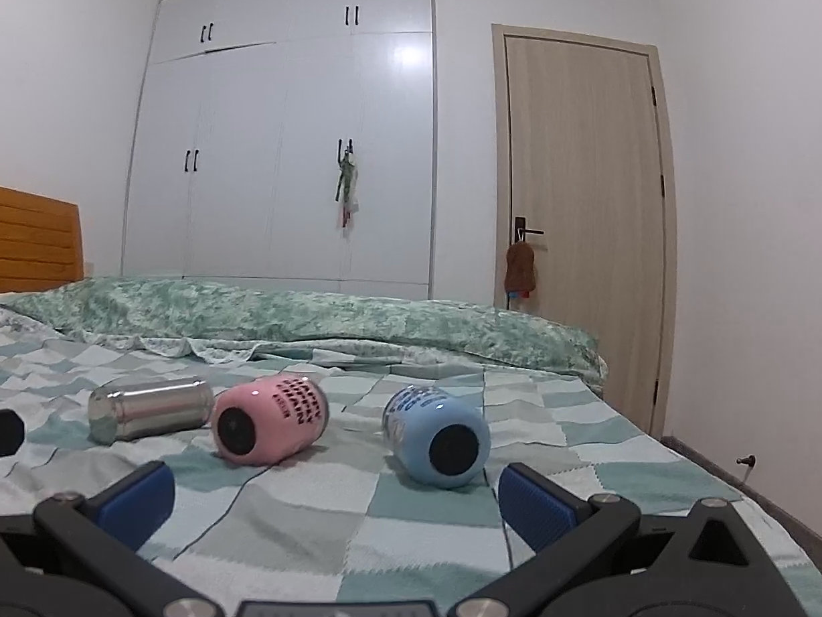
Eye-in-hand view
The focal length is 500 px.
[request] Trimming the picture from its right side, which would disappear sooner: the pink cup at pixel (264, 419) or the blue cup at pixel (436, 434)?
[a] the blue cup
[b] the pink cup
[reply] a
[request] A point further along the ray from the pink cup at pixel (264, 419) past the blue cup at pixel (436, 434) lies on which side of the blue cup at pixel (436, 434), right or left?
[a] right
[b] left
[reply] a
